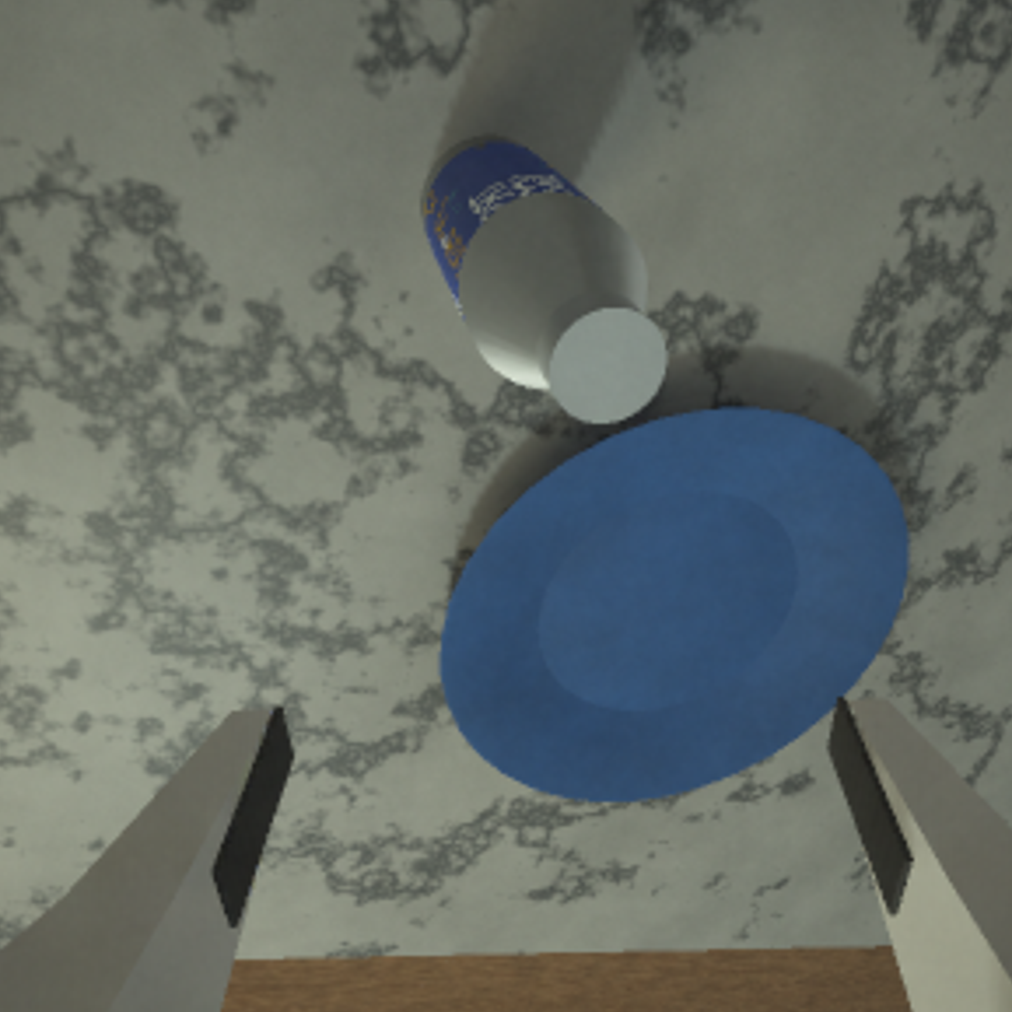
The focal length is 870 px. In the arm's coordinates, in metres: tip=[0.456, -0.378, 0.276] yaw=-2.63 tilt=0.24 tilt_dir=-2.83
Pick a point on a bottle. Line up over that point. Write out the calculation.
Bottle: pixel (544, 278)
Spot straight below the gripper: (382, 206)
Offset right in the picture ≈ 0.032 m
Offset up in the picture ≈ 0.011 m (as if seen from straight overhead; perspective puts the point's pixel below the landing spot)
Picture right, in the arm's axes = (cos(yaw), sin(yaw)) = (cos(-2.63), sin(-2.63)) = (-0.872, -0.490)
Picture up, in the arm's axes = (-sin(yaw), cos(yaw)) = (0.490, -0.872)
Move = offset right × picture right + offset up × picture up = 0.032 × (-0.872, -0.490) + 0.011 × (0.490, -0.872) = (-0.023, -0.025) m
Target = tip + move = (0.456, -0.378) + (-0.023, -0.025) = (0.433, -0.403) m
Length of the move = √((-0.023)² + (-0.025)²) = 0.034 m
Lined up to begin with (within 0.02 m)? 0.034 ≥ 0.02, so no
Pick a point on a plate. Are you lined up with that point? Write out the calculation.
Plate: pixel (674, 604)
Spot straight below the gripper: (382, 206)
Offset right in the picture ≈ 0.129 m
Offset up in the picture ≈ -0.217 m
Picture right, in the arm's axes = (cos(yaw), sin(yaw)) = (cos(-2.63), sin(-2.63)) = (-0.872, -0.490)
Picture up, in the arm's axes = (-sin(yaw), cos(yaw)) = (0.490, -0.872)
Move = offset right × picture right + offset up × picture up = 0.129 × (-0.872, -0.490) + (-0.217) × (0.490, -0.872) = (-0.219, 0.126) m
Target = tip + move = (0.456, -0.378) + (-0.219, 0.126) = (0.237, -0.252) m
Length of the move = √((-0.219)² + 0.126²) = 0.253 m
Lined up (within 0.02 m)? 0.253 ≥ 0.02, so no
